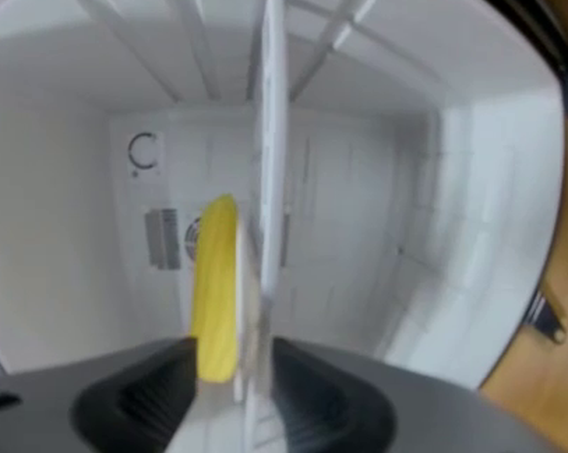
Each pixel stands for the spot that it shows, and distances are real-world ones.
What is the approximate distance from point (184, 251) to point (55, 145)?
0.198 meters

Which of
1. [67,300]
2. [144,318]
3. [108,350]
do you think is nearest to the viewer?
[67,300]

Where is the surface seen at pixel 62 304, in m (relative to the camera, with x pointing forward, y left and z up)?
(0.118, 0.202, -0.073)

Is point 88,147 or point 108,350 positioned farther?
point 108,350

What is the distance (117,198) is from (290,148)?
0.235m

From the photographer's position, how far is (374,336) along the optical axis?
31.1 centimetres

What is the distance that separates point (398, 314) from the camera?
0.888 ft

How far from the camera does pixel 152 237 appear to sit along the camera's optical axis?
0.809 feet

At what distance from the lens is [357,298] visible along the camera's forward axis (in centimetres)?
33.3

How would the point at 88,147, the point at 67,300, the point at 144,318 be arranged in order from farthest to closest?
the point at 144,318, the point at 88,147, the point at 67,300

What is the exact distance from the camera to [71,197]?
0.459 feet

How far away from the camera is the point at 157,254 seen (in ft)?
0.832

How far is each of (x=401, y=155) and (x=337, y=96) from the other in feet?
0.412

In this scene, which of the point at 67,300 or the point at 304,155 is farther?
the point at 304,155

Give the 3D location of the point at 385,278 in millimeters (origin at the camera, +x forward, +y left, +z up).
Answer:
(310, -155, -74)

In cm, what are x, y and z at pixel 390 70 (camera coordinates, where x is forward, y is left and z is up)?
(14.3, -8.8, 11.9)

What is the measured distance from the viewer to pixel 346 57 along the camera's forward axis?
13.2 cm

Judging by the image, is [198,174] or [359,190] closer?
[198,174]

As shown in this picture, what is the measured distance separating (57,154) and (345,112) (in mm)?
318

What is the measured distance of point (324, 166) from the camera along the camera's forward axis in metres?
0.271

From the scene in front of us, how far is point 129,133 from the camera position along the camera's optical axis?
206 mm

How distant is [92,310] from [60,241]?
0.094m

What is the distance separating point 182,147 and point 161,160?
0.106ft
